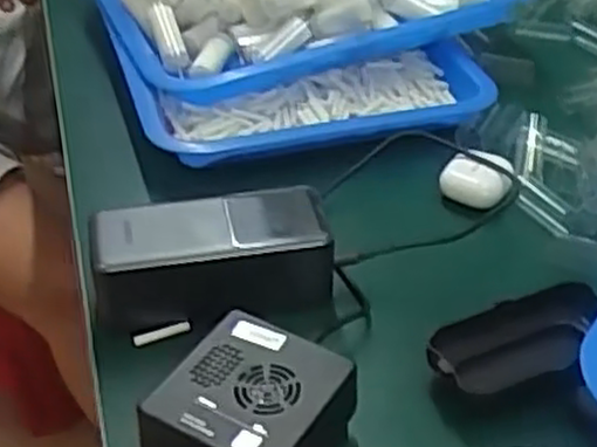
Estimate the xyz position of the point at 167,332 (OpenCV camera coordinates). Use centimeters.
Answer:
(-7.1, 6.0, 48.7)

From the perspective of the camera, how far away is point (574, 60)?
0.737 meters

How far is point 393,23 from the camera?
684 millimetres

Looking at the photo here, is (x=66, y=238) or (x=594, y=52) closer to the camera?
(x=594, y=52)

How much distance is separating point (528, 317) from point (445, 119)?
0.671 ft

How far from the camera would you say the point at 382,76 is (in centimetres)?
68.2

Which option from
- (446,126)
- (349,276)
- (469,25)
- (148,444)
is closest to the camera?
(148,444)

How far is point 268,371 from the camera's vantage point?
405mm

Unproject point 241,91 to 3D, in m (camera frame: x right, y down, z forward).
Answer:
(-0.040, -0.095, 0.643)

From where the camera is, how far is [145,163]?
0.597 metres

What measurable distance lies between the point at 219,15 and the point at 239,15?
1.5 cm

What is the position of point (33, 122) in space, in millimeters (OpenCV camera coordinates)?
(-322, -123, 1117)

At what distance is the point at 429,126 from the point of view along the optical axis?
632 mm

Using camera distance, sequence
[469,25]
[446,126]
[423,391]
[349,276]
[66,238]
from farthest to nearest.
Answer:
[66,238], [469,25], [446,126], [349,276], [423,391]

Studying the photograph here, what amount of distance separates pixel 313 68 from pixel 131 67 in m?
0.131

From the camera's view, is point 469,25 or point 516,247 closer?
point 516,247

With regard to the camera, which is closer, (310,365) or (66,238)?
(310,365)

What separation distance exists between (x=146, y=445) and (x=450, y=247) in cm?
20.8

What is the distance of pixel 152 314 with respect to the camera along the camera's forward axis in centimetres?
48.3

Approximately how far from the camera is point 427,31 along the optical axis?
677 millimetres

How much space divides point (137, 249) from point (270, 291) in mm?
76

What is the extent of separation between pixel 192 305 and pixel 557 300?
0.206 metres

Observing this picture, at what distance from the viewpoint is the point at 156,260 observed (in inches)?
18.41
